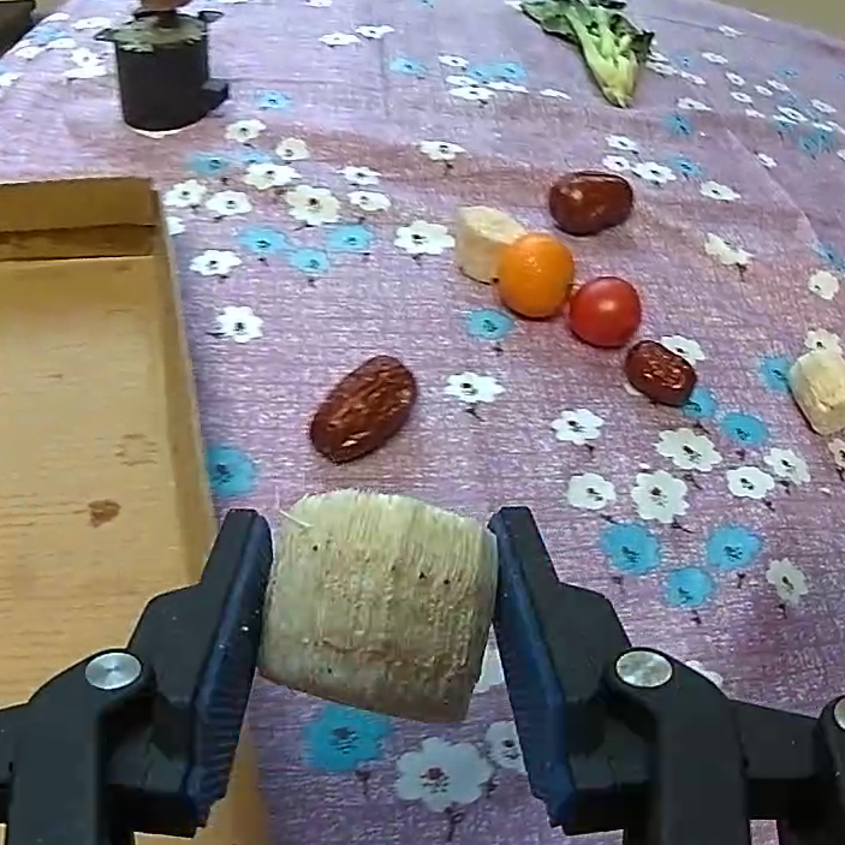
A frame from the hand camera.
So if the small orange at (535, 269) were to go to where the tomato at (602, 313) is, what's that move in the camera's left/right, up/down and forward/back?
Right by 2.8 cm, then down by 1.8 cm, then back by 0.4 cm.

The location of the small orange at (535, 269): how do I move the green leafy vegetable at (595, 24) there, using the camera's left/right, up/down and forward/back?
Left by 11.4 cm, then down by 22.9 cm, then back by 24.7 cm.

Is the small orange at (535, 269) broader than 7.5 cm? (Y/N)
N.

